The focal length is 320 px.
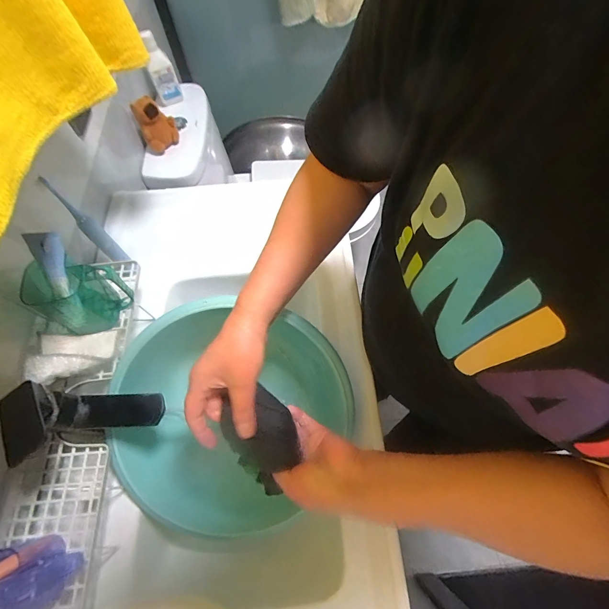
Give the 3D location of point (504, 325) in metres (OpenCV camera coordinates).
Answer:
(0.130, 0.014, 0.210)

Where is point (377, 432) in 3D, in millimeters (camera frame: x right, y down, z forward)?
(107, 188, 476)

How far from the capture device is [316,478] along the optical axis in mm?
327

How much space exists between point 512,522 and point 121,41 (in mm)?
635

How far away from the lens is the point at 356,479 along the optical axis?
317mm

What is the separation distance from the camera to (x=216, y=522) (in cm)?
45.9

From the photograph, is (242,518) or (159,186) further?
(159,186)

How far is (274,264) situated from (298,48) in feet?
3.28

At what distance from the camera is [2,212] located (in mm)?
258

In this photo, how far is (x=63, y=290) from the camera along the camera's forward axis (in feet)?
1.43

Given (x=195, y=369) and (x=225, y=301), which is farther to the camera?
(x=225, y=301)

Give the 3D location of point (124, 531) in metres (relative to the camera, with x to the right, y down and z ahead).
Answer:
(-0.247, 0.311, 0.444)

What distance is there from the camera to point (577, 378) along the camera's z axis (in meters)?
0.18

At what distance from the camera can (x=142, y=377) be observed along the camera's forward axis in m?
0.47

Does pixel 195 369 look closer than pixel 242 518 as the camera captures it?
Yes

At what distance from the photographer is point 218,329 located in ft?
1.68

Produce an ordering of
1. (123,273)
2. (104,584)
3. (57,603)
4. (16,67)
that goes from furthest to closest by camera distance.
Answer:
1. (123,273)
2. (104,584)
3. (57,603)
4. (16,67)

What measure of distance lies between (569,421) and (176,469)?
19.84 inches

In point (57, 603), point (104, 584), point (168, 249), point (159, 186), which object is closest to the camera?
point (57, 603)

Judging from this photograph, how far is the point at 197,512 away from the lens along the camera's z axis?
0.46m

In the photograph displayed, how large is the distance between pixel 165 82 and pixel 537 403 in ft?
3.32

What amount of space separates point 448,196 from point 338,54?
1200 mm

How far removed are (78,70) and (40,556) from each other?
48.7cm
